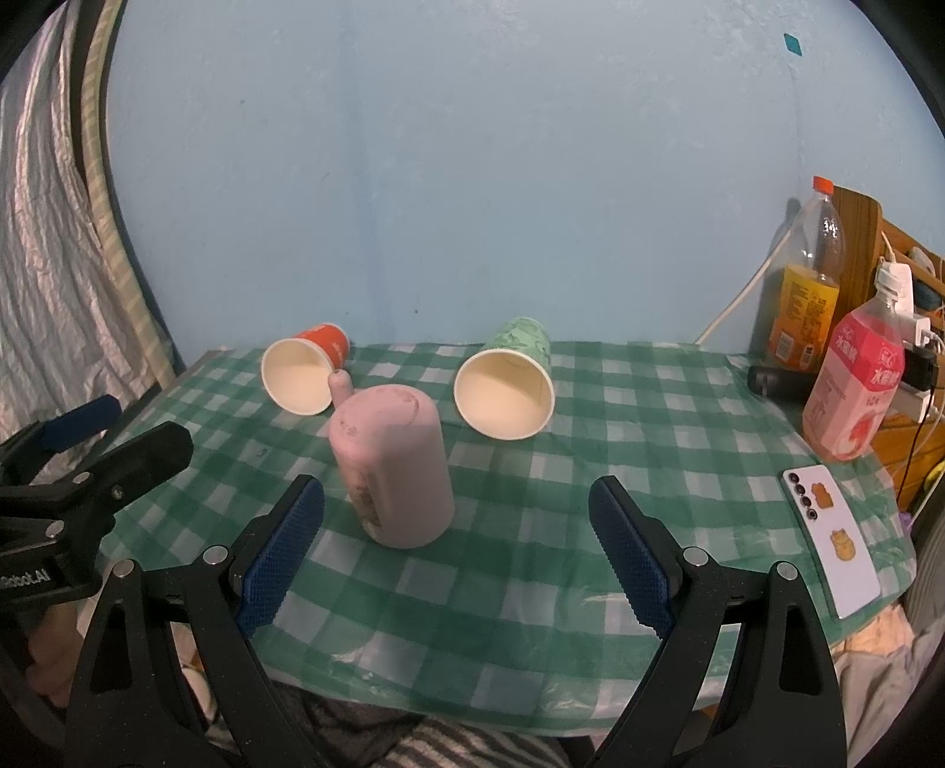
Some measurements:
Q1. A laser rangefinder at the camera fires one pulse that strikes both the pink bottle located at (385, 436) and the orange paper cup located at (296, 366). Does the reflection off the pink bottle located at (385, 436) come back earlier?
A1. yes

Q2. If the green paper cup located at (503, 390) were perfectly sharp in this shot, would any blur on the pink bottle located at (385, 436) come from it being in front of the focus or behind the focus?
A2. in front of the focus

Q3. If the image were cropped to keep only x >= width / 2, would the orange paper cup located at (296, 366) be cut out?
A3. yes

